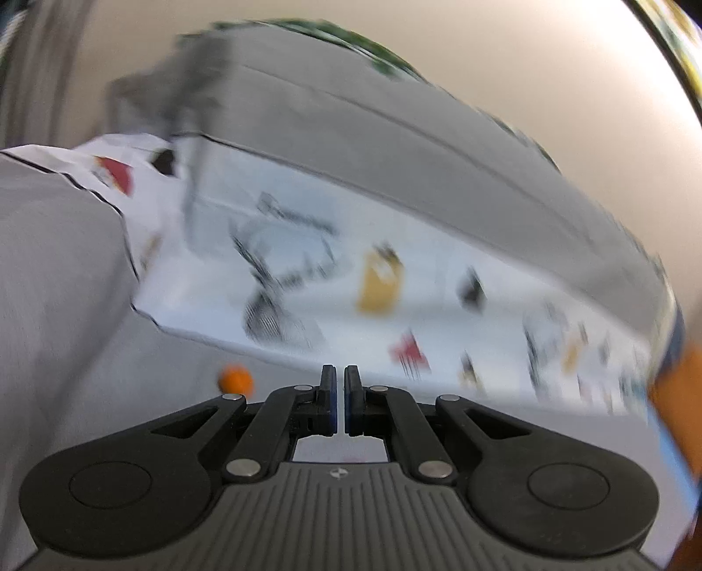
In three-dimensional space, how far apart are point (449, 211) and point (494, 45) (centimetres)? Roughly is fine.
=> 46 centimetres
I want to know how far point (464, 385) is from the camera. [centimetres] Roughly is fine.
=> 54 centimetres
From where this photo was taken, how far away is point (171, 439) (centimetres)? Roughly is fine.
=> 7 centimetres
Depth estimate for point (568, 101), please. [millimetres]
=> 586 millimetres
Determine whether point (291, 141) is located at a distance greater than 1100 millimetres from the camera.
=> no
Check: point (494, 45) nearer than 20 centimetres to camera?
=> no
